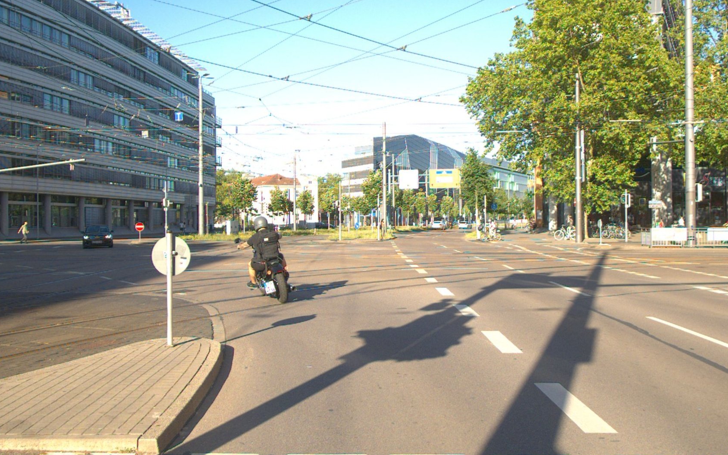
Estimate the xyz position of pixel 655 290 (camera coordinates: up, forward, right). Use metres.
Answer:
(-1.30, 14.85, 6.27)

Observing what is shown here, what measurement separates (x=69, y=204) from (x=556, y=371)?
7560cm

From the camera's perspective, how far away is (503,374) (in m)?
6.96

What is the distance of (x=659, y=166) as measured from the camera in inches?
2787

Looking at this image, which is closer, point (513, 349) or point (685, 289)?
point (513, 349)

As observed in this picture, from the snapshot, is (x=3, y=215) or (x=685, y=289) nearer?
(x=685, y=289)

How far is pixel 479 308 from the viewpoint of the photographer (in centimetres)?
1200

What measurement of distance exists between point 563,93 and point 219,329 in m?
43.9

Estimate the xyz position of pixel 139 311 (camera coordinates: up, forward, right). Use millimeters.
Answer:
(-1374, 12129, -3864)

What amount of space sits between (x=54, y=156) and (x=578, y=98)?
51053mm

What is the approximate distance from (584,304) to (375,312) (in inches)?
159

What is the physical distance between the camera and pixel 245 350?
8.21 meters

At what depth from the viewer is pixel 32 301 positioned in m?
14.3

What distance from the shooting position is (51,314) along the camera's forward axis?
39.0 ft

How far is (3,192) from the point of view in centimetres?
6356

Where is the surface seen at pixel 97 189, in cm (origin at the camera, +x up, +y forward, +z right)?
(398, 7826, -2968)

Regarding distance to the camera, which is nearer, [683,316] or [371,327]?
[371,327]

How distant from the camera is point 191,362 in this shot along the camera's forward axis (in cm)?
702

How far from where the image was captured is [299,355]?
7.98 m

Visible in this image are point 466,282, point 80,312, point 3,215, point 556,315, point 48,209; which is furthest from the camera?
point 48,209

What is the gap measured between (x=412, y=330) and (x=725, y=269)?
14.4 metres

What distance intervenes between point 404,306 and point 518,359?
185 inches

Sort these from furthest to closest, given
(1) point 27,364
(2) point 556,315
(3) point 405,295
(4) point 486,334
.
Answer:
(3) point 405,295 → (2) point 556,315 → (4) point 486,334 → (1) point 27,364
